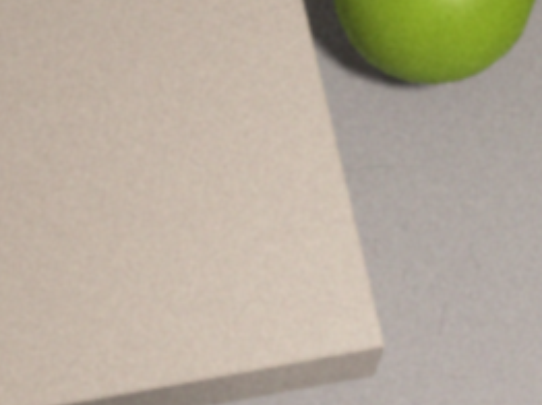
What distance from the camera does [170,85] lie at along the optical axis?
40.6 centimetres

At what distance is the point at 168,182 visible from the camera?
15.56 inches

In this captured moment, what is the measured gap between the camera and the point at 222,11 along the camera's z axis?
415 millimetres

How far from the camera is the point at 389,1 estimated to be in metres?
0.404

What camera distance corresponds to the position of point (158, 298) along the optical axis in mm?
383
